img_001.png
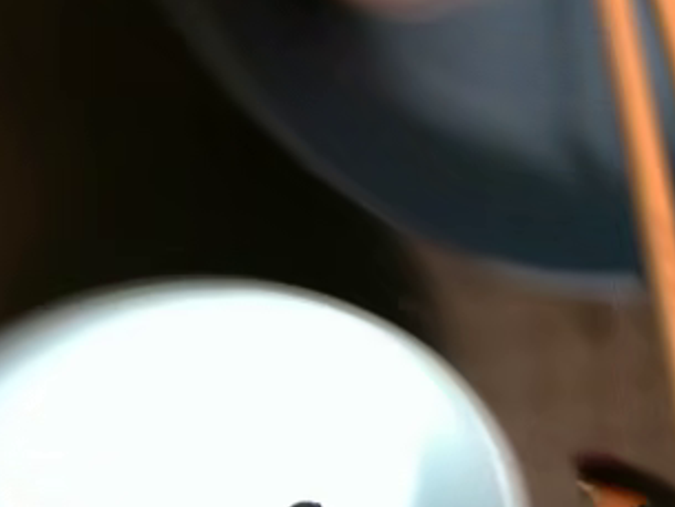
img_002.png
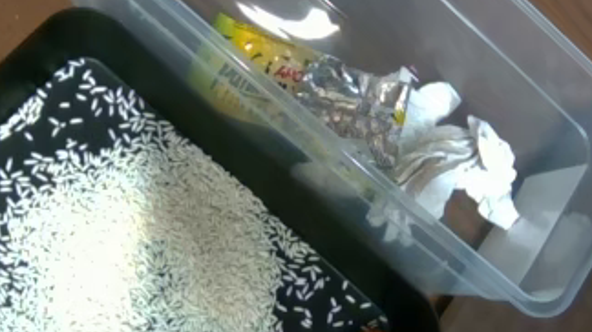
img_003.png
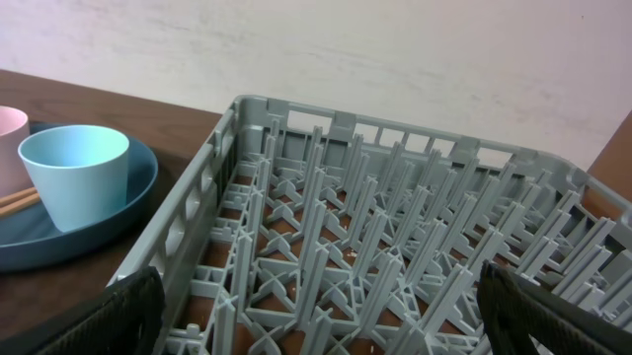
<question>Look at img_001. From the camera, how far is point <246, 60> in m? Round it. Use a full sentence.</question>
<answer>Seen from the camera, point <246, 60> lies at a depth of 0.13m.</answer>
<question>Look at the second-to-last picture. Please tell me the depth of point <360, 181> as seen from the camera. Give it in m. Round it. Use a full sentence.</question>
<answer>Looking through the camera, point <360, 181> is about 0.28m away.</answer>
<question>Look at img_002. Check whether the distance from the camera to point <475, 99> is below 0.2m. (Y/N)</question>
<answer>N</answer>
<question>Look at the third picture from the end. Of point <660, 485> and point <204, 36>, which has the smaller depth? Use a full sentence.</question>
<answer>Measured from the camera, the closer of point <660, 485> and point <204, 36> is point <204, 36>.</answer>
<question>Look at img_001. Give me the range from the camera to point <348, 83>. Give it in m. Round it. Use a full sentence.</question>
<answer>In camera coordinates, point <348, 83> has a depth of 0.17m.</answer>
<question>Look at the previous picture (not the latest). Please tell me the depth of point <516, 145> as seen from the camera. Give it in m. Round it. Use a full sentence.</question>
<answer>The z-distance from the camera to point <516, 145> is 0.39m.</answer>
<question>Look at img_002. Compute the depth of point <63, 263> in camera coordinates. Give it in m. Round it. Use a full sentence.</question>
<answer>The camera sees point <63, 263> at a depth of 0.30m.</answer>
